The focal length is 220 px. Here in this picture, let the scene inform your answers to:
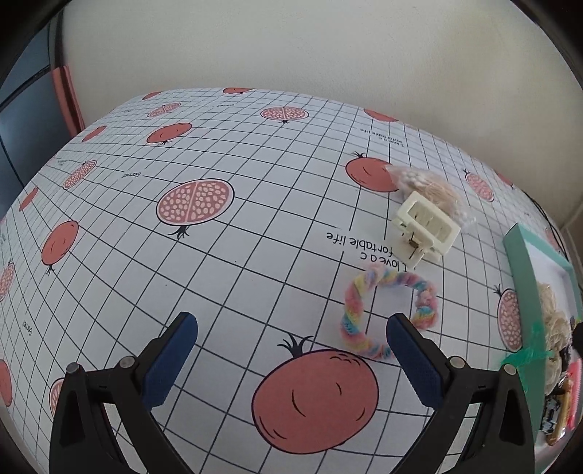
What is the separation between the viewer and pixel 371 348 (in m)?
0.110

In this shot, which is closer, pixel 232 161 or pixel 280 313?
pixel 280 313

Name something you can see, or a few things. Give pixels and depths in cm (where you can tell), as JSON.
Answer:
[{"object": "white tablecloth", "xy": [226, 255], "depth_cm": 15.1}, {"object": "hair tie", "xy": [386, 313]}]

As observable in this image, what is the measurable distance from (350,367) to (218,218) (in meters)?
0.141

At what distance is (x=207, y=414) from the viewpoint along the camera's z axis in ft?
0.303

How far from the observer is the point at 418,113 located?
33.6 cm

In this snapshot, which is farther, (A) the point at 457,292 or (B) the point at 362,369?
(A) the point at 457,292

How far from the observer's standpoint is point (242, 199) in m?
0.182

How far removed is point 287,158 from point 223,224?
10.6cm

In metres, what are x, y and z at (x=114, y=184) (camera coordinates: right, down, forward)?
(-0.208, -0.079, 0.195)

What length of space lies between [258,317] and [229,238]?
0.063 m

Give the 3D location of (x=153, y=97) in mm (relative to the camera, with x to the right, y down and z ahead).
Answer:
(-359, -404, 401)

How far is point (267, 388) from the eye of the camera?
0.344 feet

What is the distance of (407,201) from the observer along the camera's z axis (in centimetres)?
15.4

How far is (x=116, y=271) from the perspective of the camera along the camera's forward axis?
13.6cm

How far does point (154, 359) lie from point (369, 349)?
0.105 meters

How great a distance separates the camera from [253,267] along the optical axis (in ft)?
0.482

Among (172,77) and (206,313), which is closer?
(206,313)
